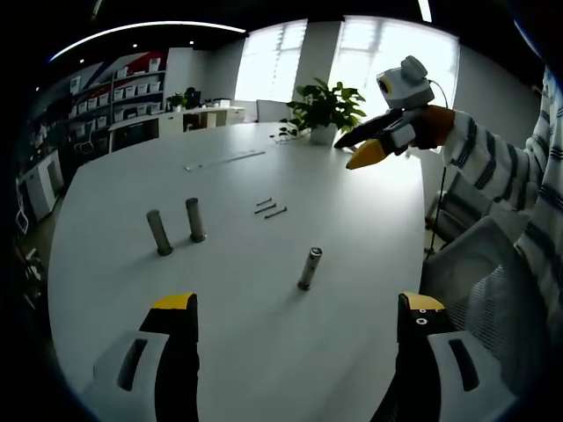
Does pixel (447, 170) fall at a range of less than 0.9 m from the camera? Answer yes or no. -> no
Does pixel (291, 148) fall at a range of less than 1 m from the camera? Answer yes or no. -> yes
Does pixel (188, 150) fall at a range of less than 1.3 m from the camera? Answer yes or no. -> yes
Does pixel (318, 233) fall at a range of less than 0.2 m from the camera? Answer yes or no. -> no
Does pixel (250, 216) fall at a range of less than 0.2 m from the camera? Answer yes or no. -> no
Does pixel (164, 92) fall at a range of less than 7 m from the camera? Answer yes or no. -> yes
